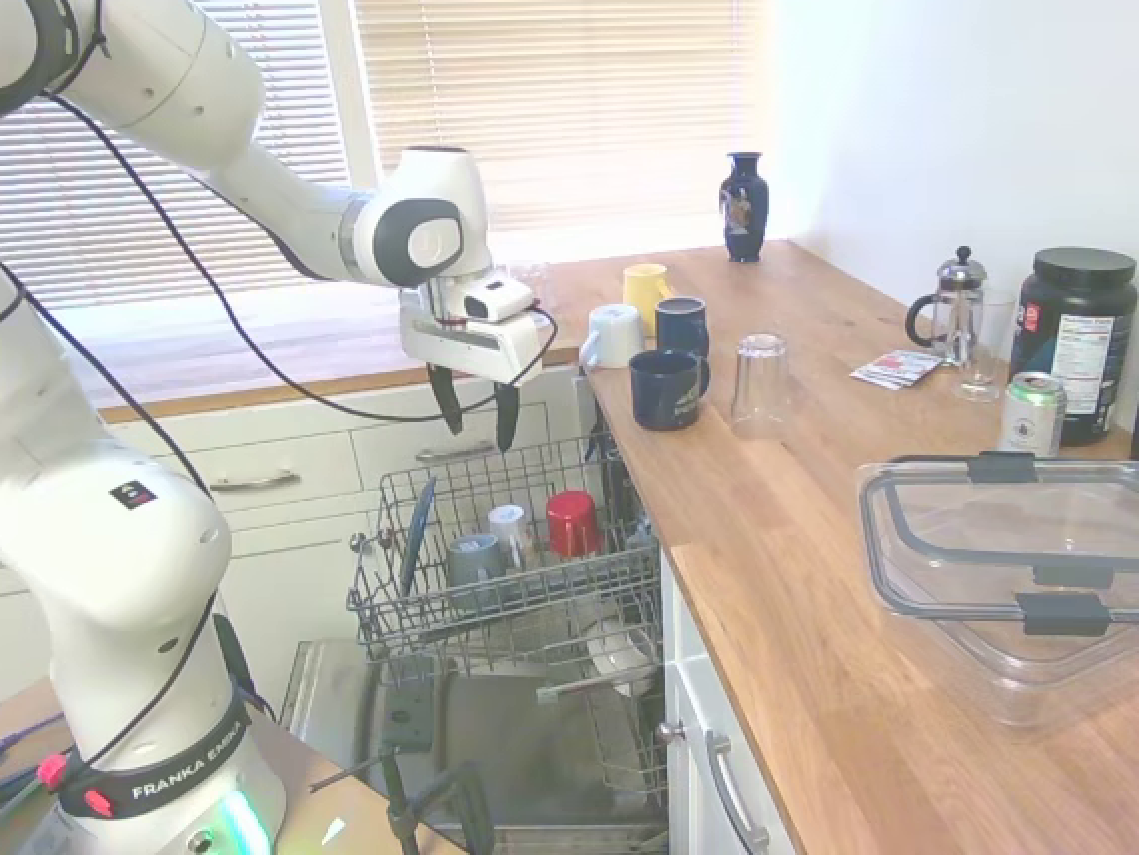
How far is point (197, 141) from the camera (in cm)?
58.0
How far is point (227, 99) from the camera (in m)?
0.573
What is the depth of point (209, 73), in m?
0.556
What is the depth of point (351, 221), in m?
0.754
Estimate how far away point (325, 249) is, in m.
0.776
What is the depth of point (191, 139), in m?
0.576
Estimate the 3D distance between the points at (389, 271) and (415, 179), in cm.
10.1
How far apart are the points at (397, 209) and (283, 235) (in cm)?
13.1
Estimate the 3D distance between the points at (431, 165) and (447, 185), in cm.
2.5
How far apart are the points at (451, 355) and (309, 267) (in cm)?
18.7
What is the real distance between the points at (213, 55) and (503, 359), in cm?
40.6
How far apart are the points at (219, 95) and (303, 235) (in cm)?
22.9
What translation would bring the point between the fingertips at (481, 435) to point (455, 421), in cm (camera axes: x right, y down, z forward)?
-3.5, -1.7, 1.4
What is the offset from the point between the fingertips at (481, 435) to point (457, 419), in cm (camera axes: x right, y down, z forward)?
-3.3, -1.9, 1.6
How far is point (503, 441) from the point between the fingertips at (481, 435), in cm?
5.1
